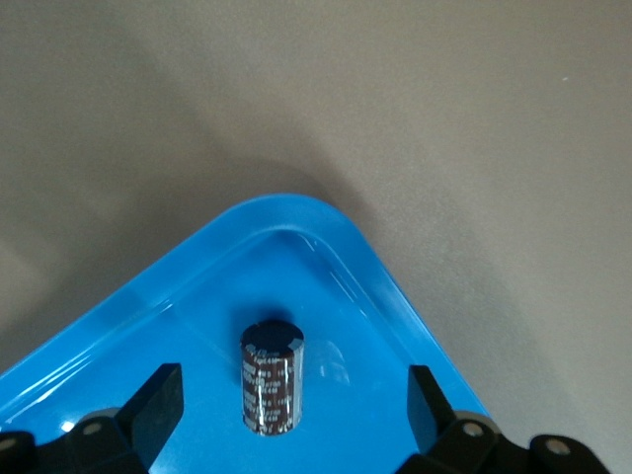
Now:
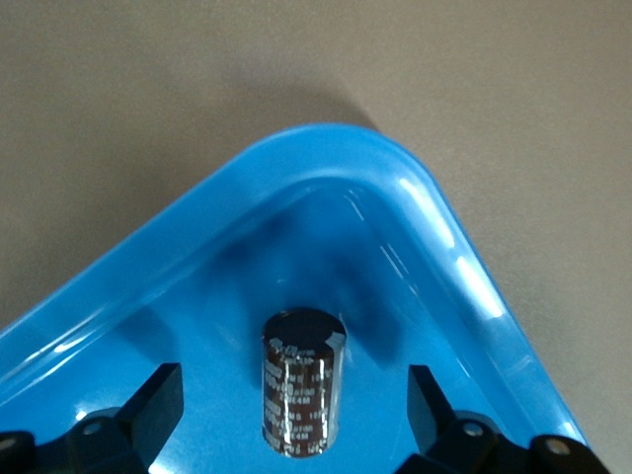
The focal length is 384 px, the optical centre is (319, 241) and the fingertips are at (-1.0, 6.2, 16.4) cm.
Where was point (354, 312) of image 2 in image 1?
[311, 323]
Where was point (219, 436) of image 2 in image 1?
[208, 426]
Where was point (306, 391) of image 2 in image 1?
[274, 383]
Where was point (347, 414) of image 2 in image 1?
[309, 402]
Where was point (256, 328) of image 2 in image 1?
[235, 337]
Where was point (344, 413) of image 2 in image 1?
[306, 401]
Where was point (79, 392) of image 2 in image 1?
[80, 402]
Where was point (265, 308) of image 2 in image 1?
[242, 321]
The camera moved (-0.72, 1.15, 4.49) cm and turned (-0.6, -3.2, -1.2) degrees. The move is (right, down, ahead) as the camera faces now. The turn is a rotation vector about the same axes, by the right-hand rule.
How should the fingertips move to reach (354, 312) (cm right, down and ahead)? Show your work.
Same point in image 1: (311, 323)
Lens distortion: small
With the camera's turn undone = (311, 323) rotated by (0.6, 3.2, 1.2) degrees = (331, 319)
Shift in x = 331 - 354 = -23 px
Pixels from centre = 331 - 319 = 12 px
Depth = (focal length * move right - pixels from centre * move ahead) / shift = (384 * (-0.72) - 12 * 4.49) / (-23) = (-276.48 - 53.88) / (-23) = -330.36 / (-23) = 14.4 cm
Right of the camera = (x - centre x) * depth / focal length = (354 - 319) * 14.4 / 384 = 1.3 cm
Down from the camera = (y - centre y) * depth / focal length = (312 - 241) * 14.4 / 384 = 2.7 cm
Offset = (right, down, depth) - fingertips = (1.3, 2.7, 14.4) - (-1.0, 6.2, 16.4) = (2.3, -3.5, -2.0) cm
If I closed now, would that point be between the fingertips? no
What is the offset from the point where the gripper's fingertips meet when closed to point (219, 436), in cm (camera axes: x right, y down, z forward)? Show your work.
Same point in image 1: (208, 426)
Lens distortion: small
With the camera's turn undone = (208, 426) rotated by (0.6, 3.2, 1.2) degrees = (228, 416)
Shift in y = 416 - 436 = -20 px
Pixels from centre = 416 - 241 = 175 px
Depth = (focal length * move down - pixels from centre * move ahead) / shift = (384 * 1.15 - 175 * 4.49) / (-20) = (441.6 - 785.75) / (-20) = -344.15 / (-20) = 17.2 cm
Right of the camera ~ -4.5 cm
Down from the camera ~ 8.9 cm
Offset = (right, down, depth) - fingertips = (-4.5, 8.9, 17.2) - (-1.0, 6.2, 16.4) = (-3.5, 2.7, 0.8) cm
If I closed now, would that point be between the fingertips? no
